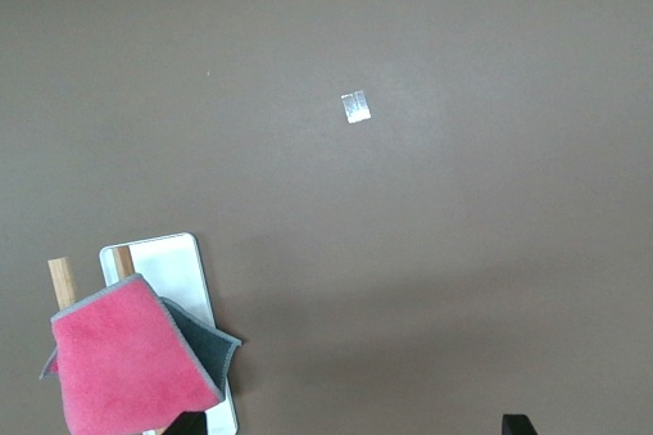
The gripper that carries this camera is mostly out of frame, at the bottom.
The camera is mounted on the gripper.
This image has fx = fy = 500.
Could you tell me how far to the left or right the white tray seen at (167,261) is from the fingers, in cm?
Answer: left: 23.4
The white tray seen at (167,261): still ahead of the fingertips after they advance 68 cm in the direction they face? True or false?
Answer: false
